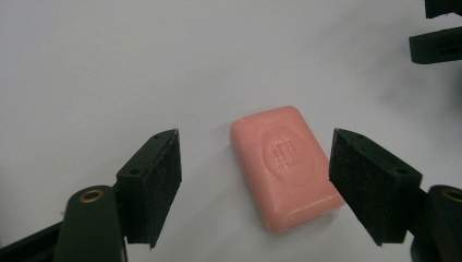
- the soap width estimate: 5.2 centimetres
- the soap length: 7.5 centimetres
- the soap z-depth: 14.5 centimetres
